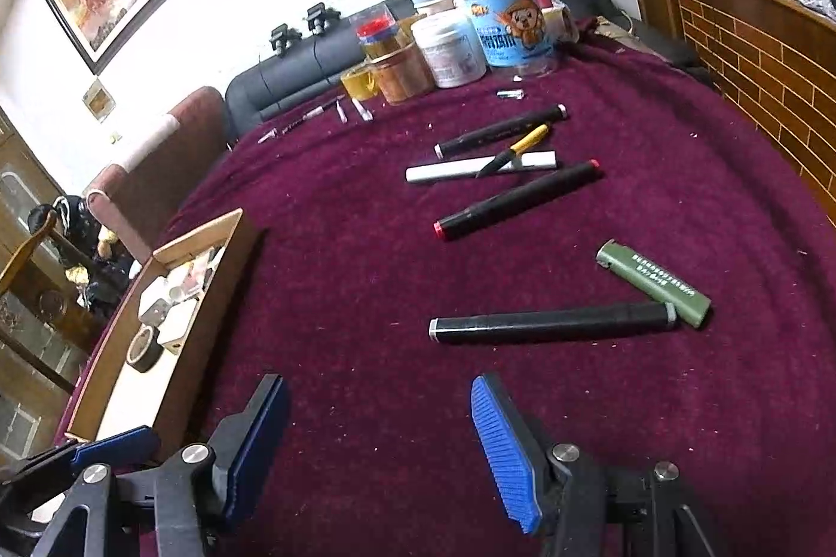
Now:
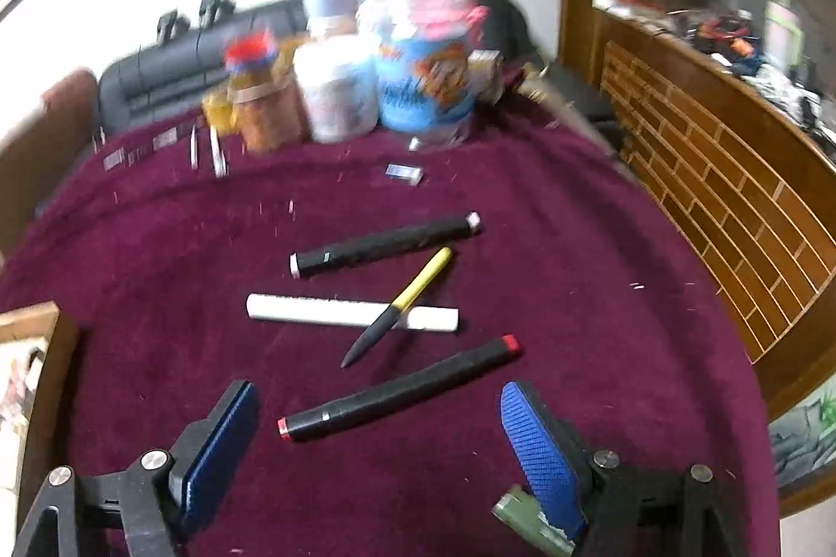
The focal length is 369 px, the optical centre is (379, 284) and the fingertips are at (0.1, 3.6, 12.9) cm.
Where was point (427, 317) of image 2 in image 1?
[534, 158]
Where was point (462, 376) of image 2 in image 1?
[562, 185]
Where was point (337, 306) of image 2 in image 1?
[472, 160]
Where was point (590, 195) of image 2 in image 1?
[655, 88]
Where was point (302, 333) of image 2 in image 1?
[449, 185]
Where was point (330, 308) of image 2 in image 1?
[467, 162]
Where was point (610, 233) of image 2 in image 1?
[672, 108]
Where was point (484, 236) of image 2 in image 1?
[574, 120]
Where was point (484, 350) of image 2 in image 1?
[576, 167]
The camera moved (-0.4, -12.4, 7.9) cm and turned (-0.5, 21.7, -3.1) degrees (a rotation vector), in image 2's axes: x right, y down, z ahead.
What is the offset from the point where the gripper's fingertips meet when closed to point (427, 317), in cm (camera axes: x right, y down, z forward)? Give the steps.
In image 1: (534, 158)
Lens distortion: too large to triangulate
Estimated depth ≈ 22.6 cm
Right of the camera = (x - centre x) × depth / focal length = (427 - 379) × 22.6 / 369 = 2.9 cm
Down from the camera = (y - centre y) × depth / focal length = (317 - 284) × 22.6 / 369 = 2.0 cm
Offset = (right, down, depth) - fingertips = (2.9, 2.0, 22.6) - (0.1, 3.6, 12.9) = (2.8, -1.6, 9.7) cm
If I closed now, would that point be between the fingertips? no
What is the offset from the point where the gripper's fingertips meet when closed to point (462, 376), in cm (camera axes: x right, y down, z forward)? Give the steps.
In image 1: (562, 185)
Lens distortion: too large to triangulate
Estimated depth ≈ 20.2 cm
Right of the camera ≈ 4.7 cm
Down from the camera ≈ 5.3 cm
Offset = (right, down, depth) - fingertips = (4.7, 5.3, 20.2) - (0.1, 3.6, 12.9) = (4.6, 1.7, 7.3) cm
If I closed now, would that point be between the fingertips? no
